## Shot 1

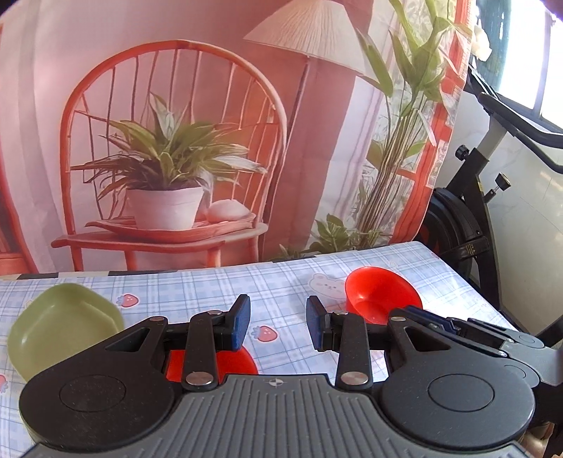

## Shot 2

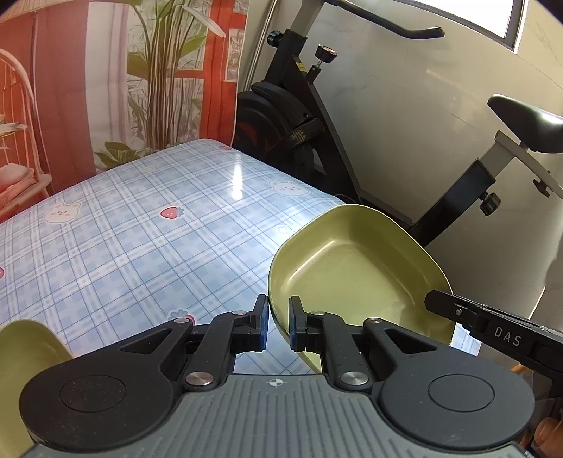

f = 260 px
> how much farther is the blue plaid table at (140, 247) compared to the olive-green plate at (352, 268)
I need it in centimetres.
6.6 cm
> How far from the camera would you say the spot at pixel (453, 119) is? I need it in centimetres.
61.7 cm
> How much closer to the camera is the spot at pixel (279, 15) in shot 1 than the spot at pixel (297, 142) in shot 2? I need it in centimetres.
35.8 cm
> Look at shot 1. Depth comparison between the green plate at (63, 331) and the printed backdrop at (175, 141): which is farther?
the printed backdrop
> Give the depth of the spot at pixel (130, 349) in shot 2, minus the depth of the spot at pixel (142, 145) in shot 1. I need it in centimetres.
-29.5 cm
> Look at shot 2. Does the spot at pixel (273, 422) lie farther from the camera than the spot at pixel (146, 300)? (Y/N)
N
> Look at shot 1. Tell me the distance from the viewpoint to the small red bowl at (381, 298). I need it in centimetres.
37.1 cm
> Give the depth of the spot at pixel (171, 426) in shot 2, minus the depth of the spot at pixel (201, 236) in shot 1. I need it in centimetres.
-46.9 cm
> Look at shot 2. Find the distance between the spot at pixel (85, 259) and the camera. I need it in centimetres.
24.2 cm
